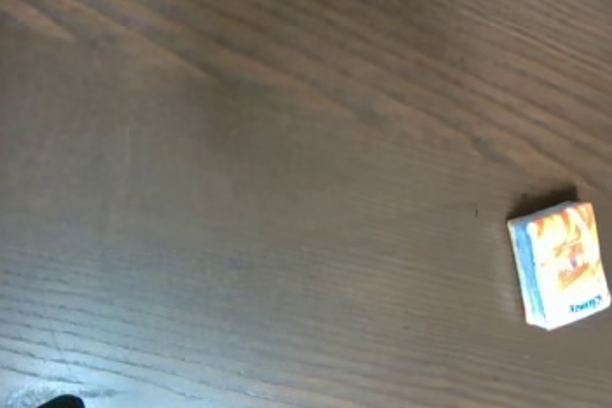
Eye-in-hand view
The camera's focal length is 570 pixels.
So the gripper opens to 0.07 m. Is the packet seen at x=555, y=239 too wide for it? Reply YES or NO.
=> NO
In which horizontal direction must the packet be translated to be centred in the frame?
=> left
